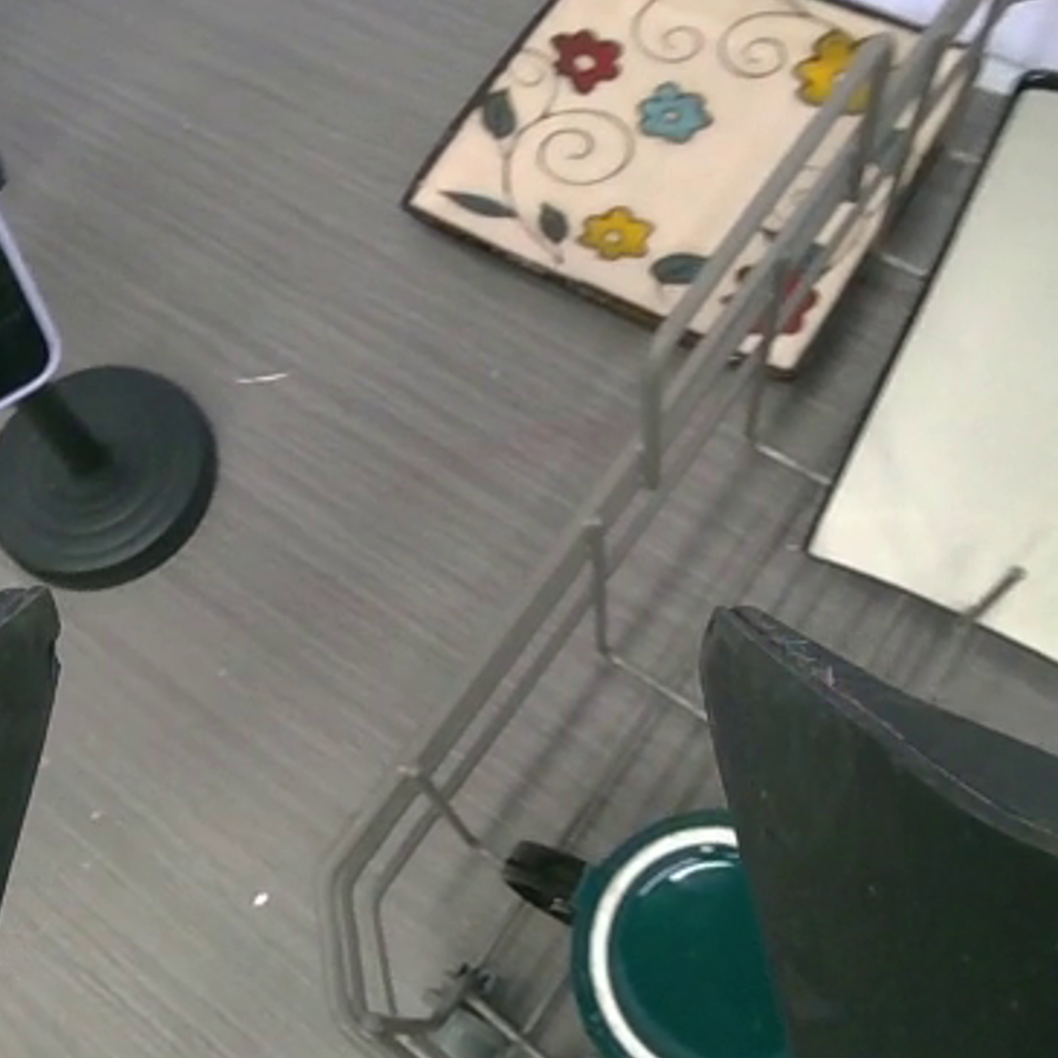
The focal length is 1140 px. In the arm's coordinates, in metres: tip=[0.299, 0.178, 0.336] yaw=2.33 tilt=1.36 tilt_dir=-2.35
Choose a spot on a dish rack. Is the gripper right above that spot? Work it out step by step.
Dish rack: at (592, 555)
Where the gripper would land: (517, 922)
Error right in the image ≈ 0.035 m
Error up in the image ≈ 0.088 m
Image right, in the arm's axes = (cos(yaw), sin(yaw)) = (cos(2.33), sin(2.33)) = (-0.688, 0.725)
Image up, in the arm's axes = (-sin(yaw), cos(yaw)) = (-0.725, -0.688)
Move = error right × image right + error up × image up = 0.035 × (-0.688, 0.725) + 0.088 × (-0.725, -0.688) = (-0.088, -0.035) m
Goal = tip + move = (0.299, 0.178) + (-0.088, -0.035) = (0.211, 0.143) m
Distance to move = √((-0.088)² + (-0.035)²) = 0.095 m
Lined up (within 0.02 m)? 0.095 ≥ 0.02, so no
